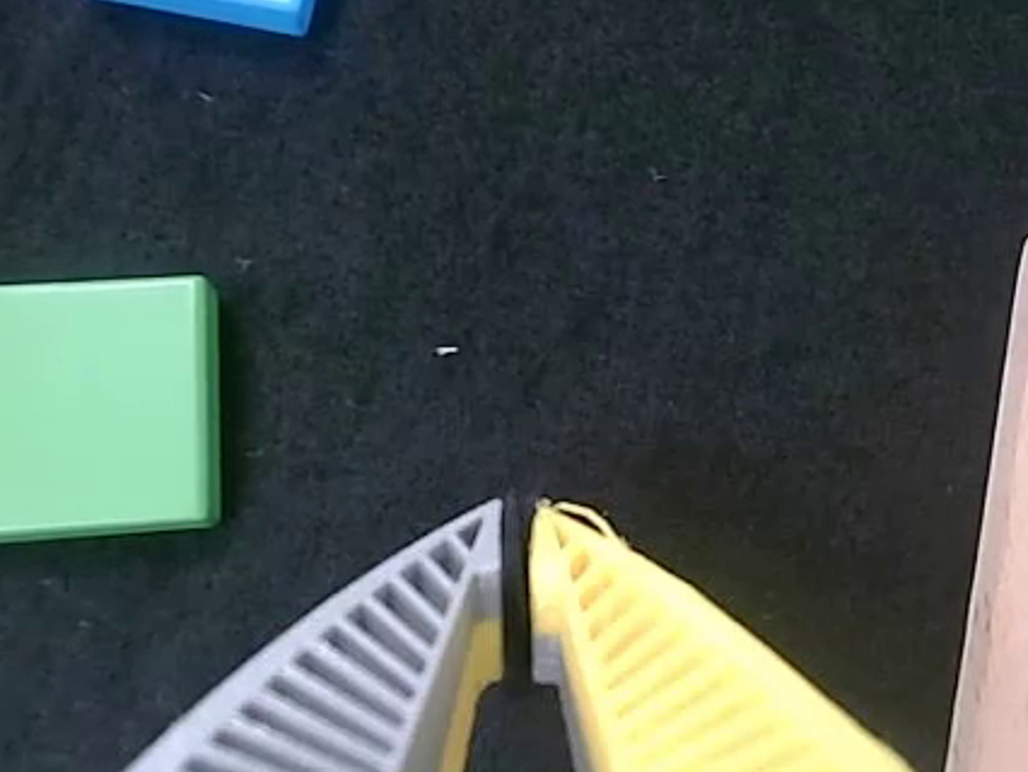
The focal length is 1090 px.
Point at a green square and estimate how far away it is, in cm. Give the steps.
Pixel: (80, 382)
Endpoints: (71, 282), (77, 533)
Span in the image = sqrt((77 - 71)**2 + (533 - 282)**2) = 251 px
Real span ~ 3.5 cm
Depth = focal length * real span / span in the image = 1090 * 3.5 / 251 = 15.2 cm
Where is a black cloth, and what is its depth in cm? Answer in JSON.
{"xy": [681, 109], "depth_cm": 17.6}
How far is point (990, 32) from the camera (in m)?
0.182
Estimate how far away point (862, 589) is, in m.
0.160
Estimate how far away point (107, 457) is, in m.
0.150
